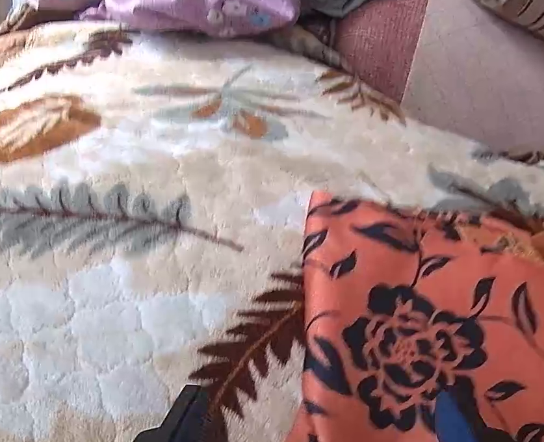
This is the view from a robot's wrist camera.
### what is distance between the orange garment seen at x=485, y=361 and the plush cream blanket seen at x=49, y=296
1: 8.1 in 2: 13.9 in 3: 4.7 in 4: 23.8 in
1

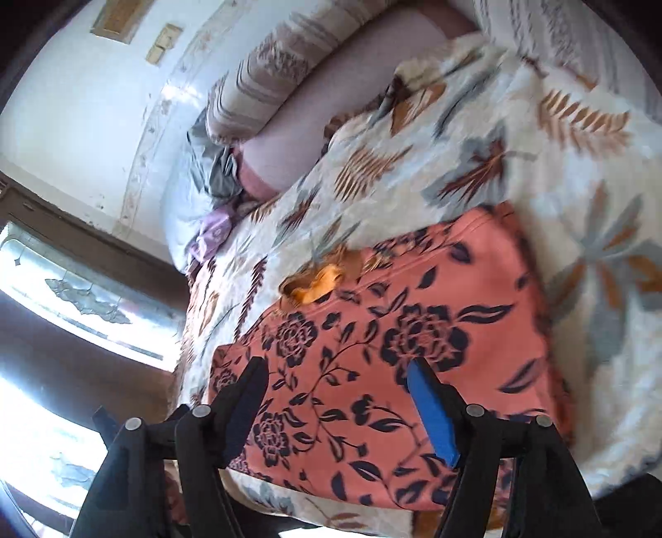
### what is distance between pixel x=291, y=76 and pixel x=446, y=286
1: 44.7 in 2: 20.7 in
2

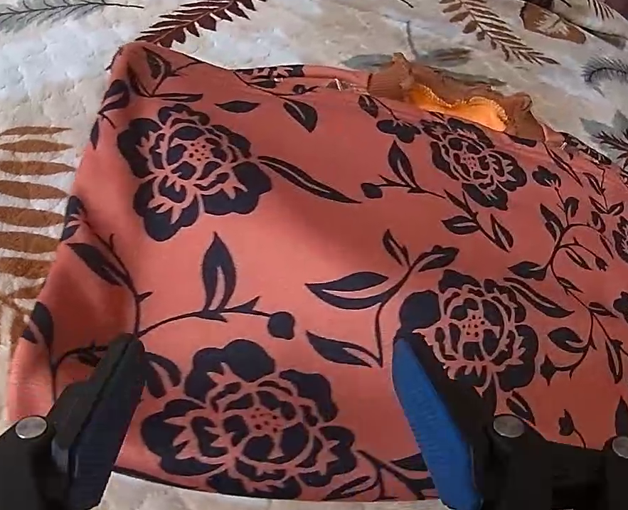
### what is distance between pixel x=577, y=28 and pixel x=340, y=458
1: 42.9 in 2: 19.0 in 3: 28.5 in 4: 64.4 in
3

